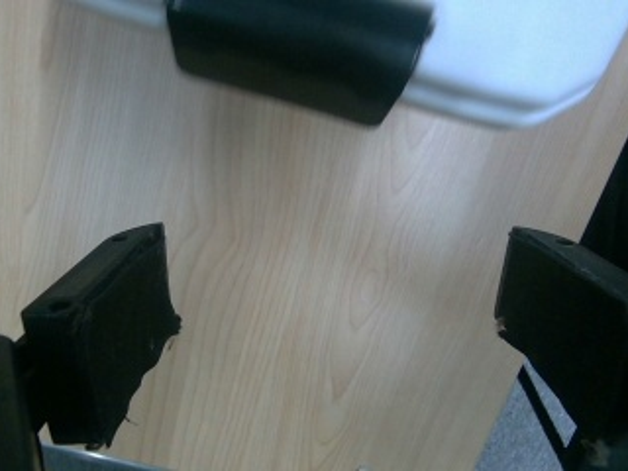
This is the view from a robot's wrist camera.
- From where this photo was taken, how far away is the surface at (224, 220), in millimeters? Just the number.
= 274
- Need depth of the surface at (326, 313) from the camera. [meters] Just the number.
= 0.293
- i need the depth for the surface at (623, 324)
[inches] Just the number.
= 2.7
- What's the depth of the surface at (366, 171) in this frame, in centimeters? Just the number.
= 26.8
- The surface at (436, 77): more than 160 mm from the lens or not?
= No.
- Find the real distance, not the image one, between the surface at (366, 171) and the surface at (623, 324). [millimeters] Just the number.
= 207
